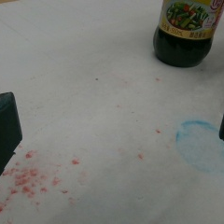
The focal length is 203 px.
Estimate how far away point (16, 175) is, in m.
0.13
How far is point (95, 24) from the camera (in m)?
0.31
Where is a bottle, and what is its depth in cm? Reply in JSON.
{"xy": [185, 32], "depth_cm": 20.3}
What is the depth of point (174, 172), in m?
0.14
